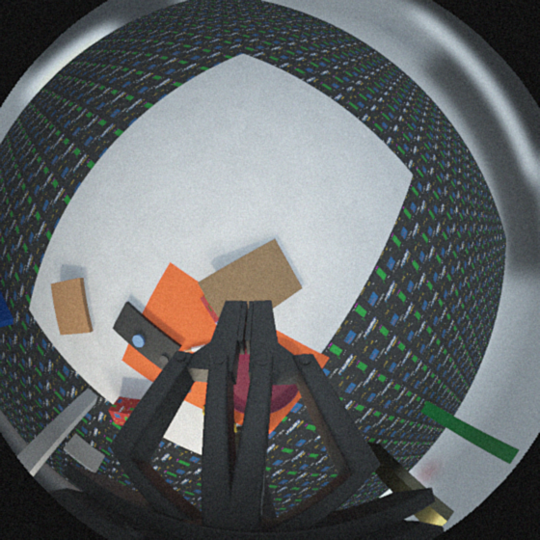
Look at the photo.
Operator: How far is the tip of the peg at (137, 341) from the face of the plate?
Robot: 0.9 cm
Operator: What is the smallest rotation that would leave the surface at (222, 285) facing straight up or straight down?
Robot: 9 deg
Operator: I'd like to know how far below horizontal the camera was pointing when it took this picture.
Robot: 79 deg
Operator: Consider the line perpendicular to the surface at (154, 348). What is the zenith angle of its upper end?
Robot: 0 deg
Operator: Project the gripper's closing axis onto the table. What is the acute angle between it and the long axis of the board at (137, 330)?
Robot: 38 deg
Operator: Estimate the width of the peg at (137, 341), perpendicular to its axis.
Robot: 2.8 cm
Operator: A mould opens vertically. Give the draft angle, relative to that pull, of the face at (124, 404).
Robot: 0 deg
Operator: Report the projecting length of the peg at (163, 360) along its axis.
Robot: 0.6 cm
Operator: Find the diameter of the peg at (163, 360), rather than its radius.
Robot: 2.1 cm
